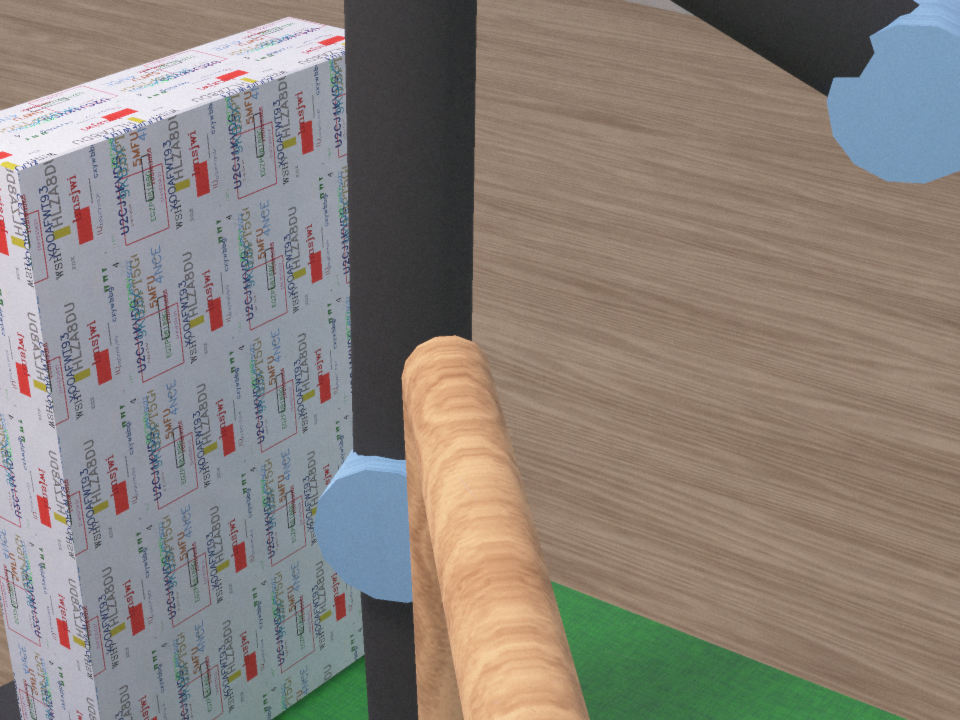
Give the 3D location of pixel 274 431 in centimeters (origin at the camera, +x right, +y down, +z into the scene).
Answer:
(-8.9, 3.1, 76.9)

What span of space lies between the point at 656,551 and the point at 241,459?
4.535ft

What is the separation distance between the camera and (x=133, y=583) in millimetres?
727

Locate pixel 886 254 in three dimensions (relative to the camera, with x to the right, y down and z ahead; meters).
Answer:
(0.652, -0.169, 2.849)

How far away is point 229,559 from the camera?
76.9 cm

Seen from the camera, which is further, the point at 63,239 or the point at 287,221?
the point at 287,221

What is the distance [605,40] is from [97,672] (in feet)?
10.964

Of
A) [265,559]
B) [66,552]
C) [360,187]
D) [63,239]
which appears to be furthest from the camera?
[265,559]

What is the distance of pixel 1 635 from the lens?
6.471 ft

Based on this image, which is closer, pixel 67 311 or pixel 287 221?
pixel 67 311

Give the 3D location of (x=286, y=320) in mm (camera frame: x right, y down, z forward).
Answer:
(-82, -17, 756)

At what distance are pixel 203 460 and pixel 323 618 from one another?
0.130 metres

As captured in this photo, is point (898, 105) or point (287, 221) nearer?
point (898, 105)

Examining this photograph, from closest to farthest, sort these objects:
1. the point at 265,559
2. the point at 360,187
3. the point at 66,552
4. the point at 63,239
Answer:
the point at 360,187 → the point at 63,239 → the point at 66,552 → the point at 265,559

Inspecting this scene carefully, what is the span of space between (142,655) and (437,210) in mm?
261

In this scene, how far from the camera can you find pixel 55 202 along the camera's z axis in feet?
2.104

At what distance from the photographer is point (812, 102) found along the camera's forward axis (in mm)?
3523

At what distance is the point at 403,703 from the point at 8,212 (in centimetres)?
23.8

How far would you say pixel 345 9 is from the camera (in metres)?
0.579

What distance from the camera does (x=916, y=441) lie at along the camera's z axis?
2.309 m

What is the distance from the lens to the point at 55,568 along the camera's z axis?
711 mm

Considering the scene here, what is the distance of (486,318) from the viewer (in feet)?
8.765

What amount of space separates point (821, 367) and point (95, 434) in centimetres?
192.1
